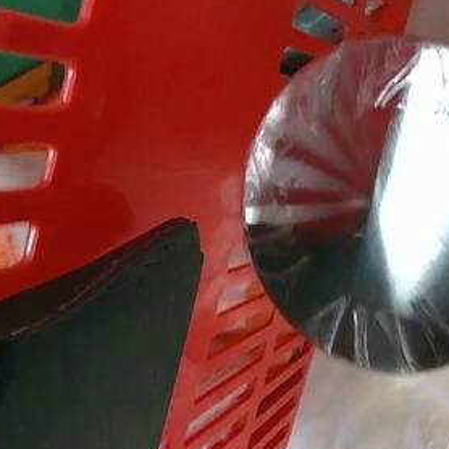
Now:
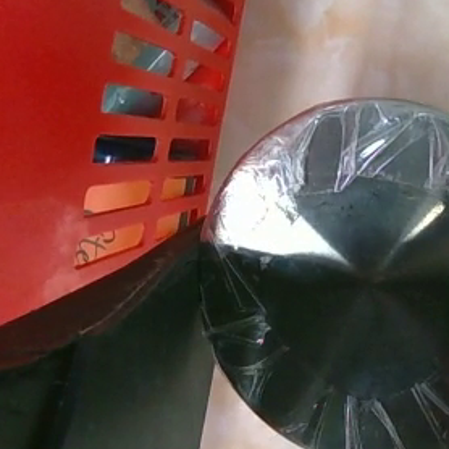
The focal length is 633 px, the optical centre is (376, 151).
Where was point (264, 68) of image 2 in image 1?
[439, 15]
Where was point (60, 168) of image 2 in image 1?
[252, 70]
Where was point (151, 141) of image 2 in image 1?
hidden
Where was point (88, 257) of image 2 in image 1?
hidden
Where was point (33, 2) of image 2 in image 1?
out of view
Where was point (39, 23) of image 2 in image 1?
out of view
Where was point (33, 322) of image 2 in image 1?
on the gripper
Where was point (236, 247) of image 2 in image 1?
moved
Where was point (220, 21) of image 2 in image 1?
out of view
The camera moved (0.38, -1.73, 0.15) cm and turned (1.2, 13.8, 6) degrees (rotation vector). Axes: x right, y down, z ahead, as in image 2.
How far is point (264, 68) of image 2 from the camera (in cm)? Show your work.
Same point in image 1: (439, 15)
Lens distortion: small
With the camera's turn undone = (439, 15) rotated by (-1.2, -13.8, -6) degrees = (272, 30)
Disparity in y = 30 - 68 = -38 px
Pixels from centre = 30 - 151 = -121 px
Depth = (focal length × move down - pixels from centre × move ahead) / disparity = (633 × (-1.73) - (-121) × 0.15) / (-38) = (-1095.09 - (-18.15)) / (-38) = -1076.94 / (-38) = 28.3 cm
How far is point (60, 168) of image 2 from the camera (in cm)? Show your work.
Same point in image 1: (252, 70)
Lens distortion: small
With the camera's turn undone = (252, 70) rotated by (-1.2, -13.8, -6) degrees = (75, 100)
Disparity in y = 100 - 168 = -68 px
Pixels from centre = 100 - 151 = -51 px
Depth = (focal length × move down - pixels from centre × move ahead) / disparity = (633 × (-1.73) - (-51) × 0.15) / (-68) = (-1095.09 - (-7.65)) / (-68) = -1087.44 / (-68) = 16.0 cm
